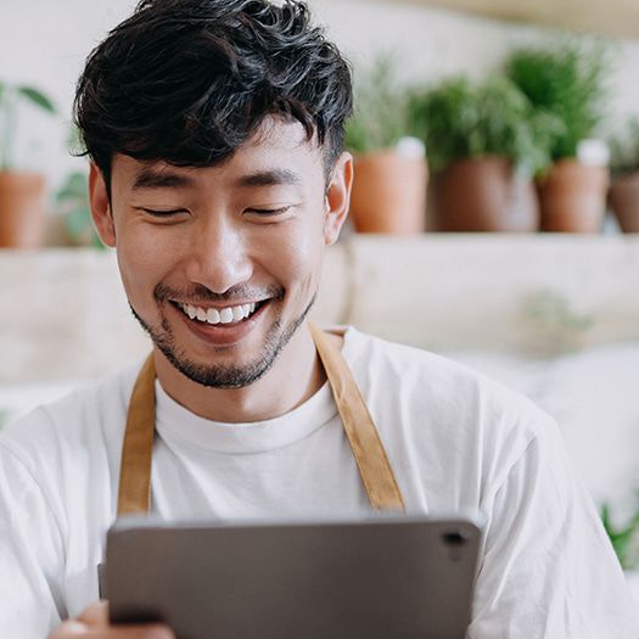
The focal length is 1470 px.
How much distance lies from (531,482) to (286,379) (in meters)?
0.28

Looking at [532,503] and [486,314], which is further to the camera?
[486,314]

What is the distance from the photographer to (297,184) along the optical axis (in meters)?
1.50

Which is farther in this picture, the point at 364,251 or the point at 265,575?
the point at 364,251

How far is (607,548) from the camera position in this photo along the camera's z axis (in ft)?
4.92

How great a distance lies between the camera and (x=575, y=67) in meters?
3.40

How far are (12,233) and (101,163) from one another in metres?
1.36

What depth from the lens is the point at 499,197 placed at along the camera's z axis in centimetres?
328

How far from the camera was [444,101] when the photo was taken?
3303 millimetres

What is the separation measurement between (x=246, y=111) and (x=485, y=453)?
43 centimetres

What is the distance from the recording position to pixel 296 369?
1.58m

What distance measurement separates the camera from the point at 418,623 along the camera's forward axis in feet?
3.35

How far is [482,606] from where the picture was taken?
1.47 metres

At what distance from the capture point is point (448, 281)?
3.16 m

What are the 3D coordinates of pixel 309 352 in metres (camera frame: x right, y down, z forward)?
(-0.01, 0.04, 1.60)

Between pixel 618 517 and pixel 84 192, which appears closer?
pixel 84 192

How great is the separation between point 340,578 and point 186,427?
0.59 metres

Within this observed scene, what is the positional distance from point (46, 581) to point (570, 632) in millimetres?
540

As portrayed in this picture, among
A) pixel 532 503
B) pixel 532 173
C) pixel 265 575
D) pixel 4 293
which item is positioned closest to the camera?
pixel 265 575

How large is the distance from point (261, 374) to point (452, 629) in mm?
556

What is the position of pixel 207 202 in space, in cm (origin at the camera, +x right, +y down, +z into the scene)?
(-11, -12, 148)

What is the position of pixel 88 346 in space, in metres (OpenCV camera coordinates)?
(-0.44, 0.05, 2.83)

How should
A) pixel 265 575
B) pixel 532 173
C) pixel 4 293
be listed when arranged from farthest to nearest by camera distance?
pixel 532 173 → pixel 4 293 → pixel 265 575
